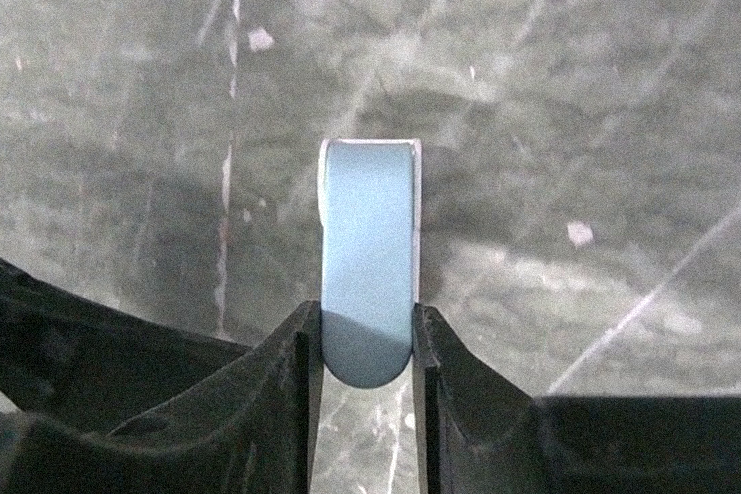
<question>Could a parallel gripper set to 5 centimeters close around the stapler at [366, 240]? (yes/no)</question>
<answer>yes</answer>
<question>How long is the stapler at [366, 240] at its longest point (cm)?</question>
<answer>5.9</answer>
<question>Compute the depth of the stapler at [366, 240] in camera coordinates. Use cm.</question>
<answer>13.7</answer>
